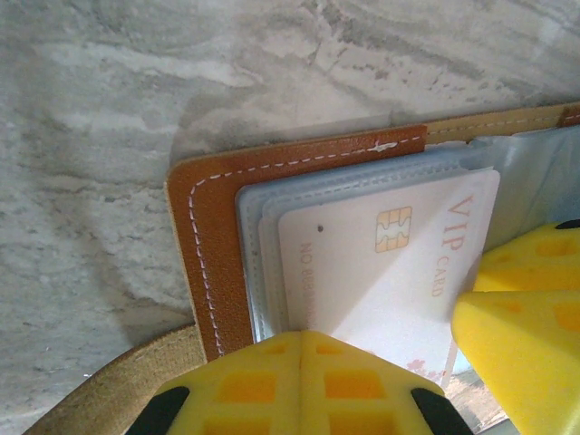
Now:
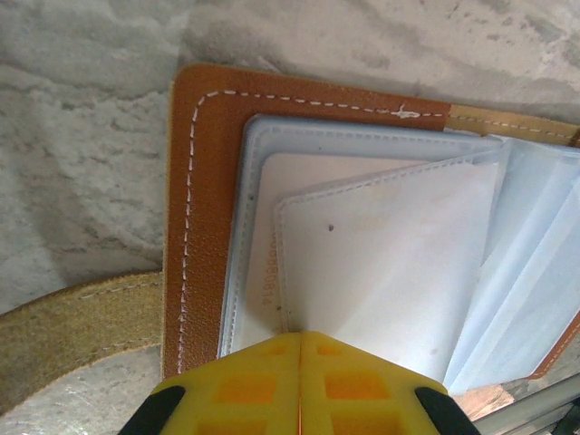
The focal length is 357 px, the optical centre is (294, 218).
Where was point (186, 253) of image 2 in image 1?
[211, 307]
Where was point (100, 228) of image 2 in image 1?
[136, 291]
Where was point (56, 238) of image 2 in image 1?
[100, 302]
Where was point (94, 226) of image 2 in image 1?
[131, 289]
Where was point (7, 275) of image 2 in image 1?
[60, 335]
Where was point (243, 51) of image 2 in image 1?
[252, 139]
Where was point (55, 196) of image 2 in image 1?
[99, 269]
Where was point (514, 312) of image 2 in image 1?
hidden
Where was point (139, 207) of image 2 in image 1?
[168, 271]
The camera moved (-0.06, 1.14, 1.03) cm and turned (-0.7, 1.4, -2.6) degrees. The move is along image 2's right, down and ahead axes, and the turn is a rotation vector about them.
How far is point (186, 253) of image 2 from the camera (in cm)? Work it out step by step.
Same point in image 1: (211, 307)
Lens distortion: small
With the camera's turn undone = (211, 307) rotated by (0.7, -1.4, 2.6) degrees = (198, 299)
Disparity in y = 299 - 253 = 46 px
Pixels from centre = 299 - 218 = 81 px
Depth = (focal length * move down - pixels from centre * move ahead) / disparity = (357 * 1.14 - 81 * 1.03) / 46 = (406.98 - 83.43) / 46 = 323.55 / 46 = 7.0 cm
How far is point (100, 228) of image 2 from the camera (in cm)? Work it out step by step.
Same point in image 1: (136, 291)
Lens distortion: small
With the camera's turn undone = (136, 291) rotated by (0.7, -1.4, 2.6) degrees = (123, 280)
Disparity in y = 280 - 228 = 52 px
Pixels from centre = 280 - 218 = 62 px
Depth = (focal length * move down - pixels from centre * move ahead) / disparity = (357 * 1.14 - 62 * 1.03) / 52 = (406.98 - 63.86) / 52 = 343.12 / 52 = 6.6 cm
